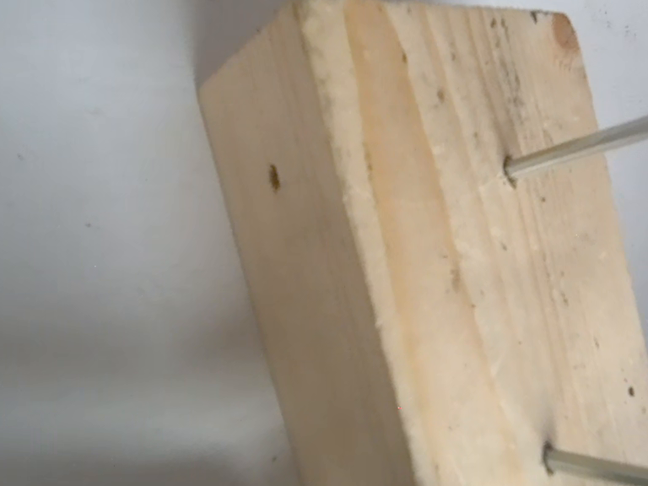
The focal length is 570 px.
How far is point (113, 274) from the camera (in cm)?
9.9
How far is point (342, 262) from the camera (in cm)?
8.8
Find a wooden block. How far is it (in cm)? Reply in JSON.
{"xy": [439, 283], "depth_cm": 9.5}
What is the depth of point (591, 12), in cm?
22.2
